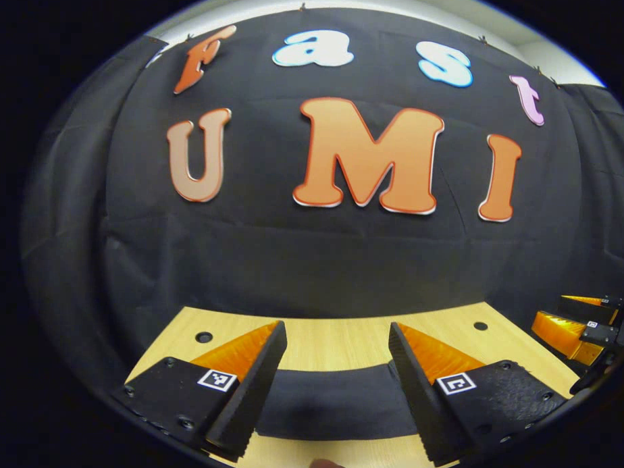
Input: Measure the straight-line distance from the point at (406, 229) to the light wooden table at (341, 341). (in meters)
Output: Approx. 0.397 m
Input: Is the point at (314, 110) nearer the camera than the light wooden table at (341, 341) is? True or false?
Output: True
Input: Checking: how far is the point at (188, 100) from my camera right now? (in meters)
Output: Approx. 0.410 m
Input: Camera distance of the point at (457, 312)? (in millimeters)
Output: Approx. 606 mm
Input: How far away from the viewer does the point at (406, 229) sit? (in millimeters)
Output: Approx. 529 mm
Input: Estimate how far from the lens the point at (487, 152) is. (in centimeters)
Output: Approx. 42.7 cm
